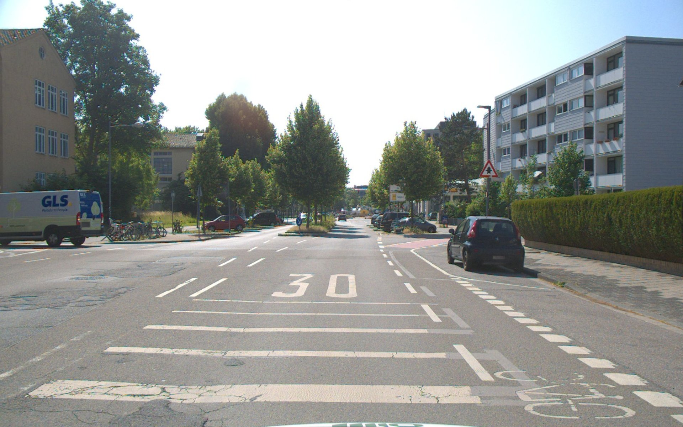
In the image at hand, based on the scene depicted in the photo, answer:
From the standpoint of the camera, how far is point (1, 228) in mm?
27348

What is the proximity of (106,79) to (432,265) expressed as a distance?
46784 mm

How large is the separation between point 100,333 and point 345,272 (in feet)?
27.5

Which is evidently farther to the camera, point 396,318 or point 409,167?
point 409,167

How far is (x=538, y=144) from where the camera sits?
6049 centimetres

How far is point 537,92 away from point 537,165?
7.60 meters

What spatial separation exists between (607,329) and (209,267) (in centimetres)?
1087

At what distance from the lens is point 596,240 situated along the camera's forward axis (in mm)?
17833

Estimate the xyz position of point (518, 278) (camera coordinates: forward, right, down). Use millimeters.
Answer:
(14164, 4216, 1596)

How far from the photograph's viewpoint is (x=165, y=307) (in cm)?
923

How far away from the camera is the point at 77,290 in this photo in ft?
37.3

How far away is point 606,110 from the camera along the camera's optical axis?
1855 inches

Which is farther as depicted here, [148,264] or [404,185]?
[404,185]

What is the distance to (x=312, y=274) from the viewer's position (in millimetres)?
14196

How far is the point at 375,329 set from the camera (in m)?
7.62

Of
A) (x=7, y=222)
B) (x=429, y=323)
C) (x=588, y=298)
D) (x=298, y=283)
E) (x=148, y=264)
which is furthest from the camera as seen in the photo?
(x=7, y=222)

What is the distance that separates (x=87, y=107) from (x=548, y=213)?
47.5m

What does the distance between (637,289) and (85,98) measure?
179 feet

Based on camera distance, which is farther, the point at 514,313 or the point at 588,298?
the point at 588,298

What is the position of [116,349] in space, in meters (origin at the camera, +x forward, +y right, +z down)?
(6.34, -2.54, 1.47)

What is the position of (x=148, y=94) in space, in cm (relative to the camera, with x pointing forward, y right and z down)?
(5521, -1909, -1059)

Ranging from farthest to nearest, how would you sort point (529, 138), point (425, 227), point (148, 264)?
1. point (529, 138)
2. point (425, 227)
3. point (148, 264)

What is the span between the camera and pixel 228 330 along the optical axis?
7516mm
